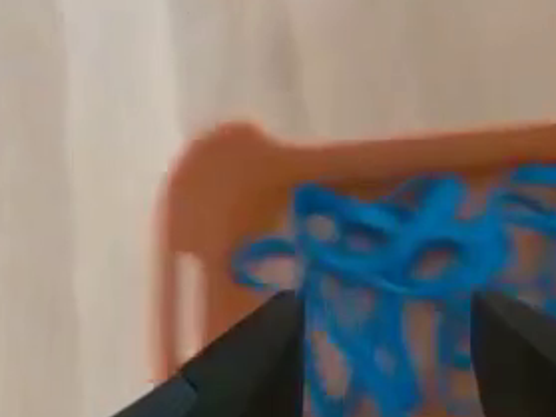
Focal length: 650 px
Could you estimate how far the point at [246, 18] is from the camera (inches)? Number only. 10.3
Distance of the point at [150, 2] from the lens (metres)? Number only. 0.271
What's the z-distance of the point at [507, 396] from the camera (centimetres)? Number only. 8.7
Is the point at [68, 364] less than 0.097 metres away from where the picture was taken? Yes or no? No
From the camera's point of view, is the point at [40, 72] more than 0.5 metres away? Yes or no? No
